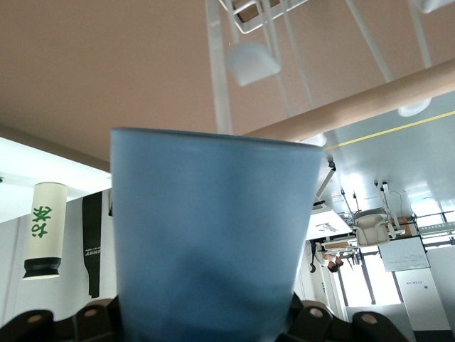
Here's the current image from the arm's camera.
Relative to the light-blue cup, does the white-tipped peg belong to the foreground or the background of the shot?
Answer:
The background.
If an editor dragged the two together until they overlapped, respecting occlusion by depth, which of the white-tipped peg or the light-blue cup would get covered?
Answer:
The white-tipped peg.
